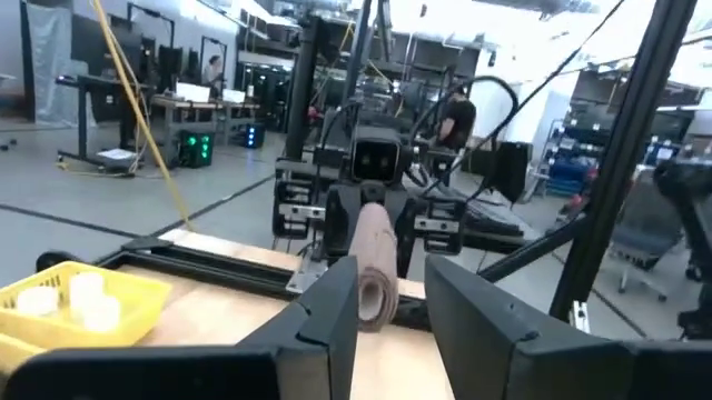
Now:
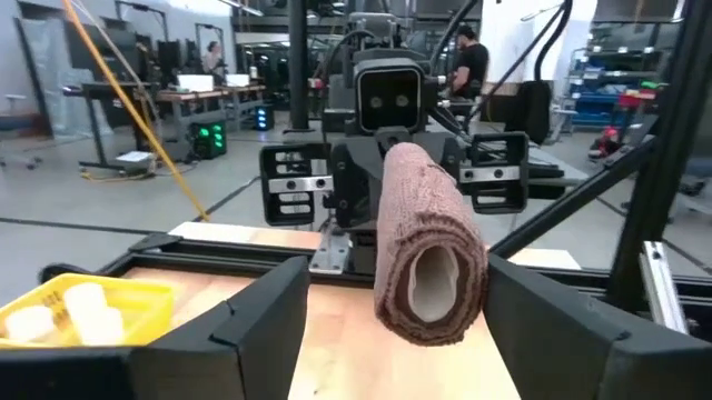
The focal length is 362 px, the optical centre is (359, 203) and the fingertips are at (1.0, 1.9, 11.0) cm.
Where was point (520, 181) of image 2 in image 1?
[458, 234]
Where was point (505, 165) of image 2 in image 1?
[451, 220]
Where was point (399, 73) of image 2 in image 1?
[384, 144]
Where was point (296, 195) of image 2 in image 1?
[297, 217]
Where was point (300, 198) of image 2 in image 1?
[300, 220]
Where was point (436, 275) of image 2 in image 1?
[374, 296]
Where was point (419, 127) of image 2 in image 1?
[395, 181]
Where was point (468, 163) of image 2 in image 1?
[425, 215]
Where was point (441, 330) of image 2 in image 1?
[369, 324]
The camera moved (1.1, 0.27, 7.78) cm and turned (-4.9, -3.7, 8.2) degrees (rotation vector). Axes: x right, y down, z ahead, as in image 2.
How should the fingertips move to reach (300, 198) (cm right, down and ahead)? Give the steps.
Same point in image 1: (300, 220)
Lens distortion: small
Corrected for the turn = (300, 220) rotated by (4.9, 3.7, -8.2) degrees = (325, 196)
Shift in x = 325 - 300 = 25 px
Pixels from centre = 325 - 359 = -34 px
Depth = (focal length · move right - pixels from centre · move ahead) / shift = (362 · 1.1 - (-34) · 7.78) / 25 = (398.2 - (-264.52)) / 25 = 662.72 / 25 = 26.5 cm
Right of the camera = (x - centre x) · depth / focal length = (300 - 359) · 26.5 / 362 = -4.3 cm
Down from the camera = (y - centre y) · depth / focal length = (198 - 203) · 26.5 / 362 = -0.4 cm
From the fingertips = (right, down, depth) - fingertips = (-4.3, -0.4, 26.5) - (1.0, 1.9, 11.0) = (-5.3, -2.3, 15.5) cm
Between the fingers? no
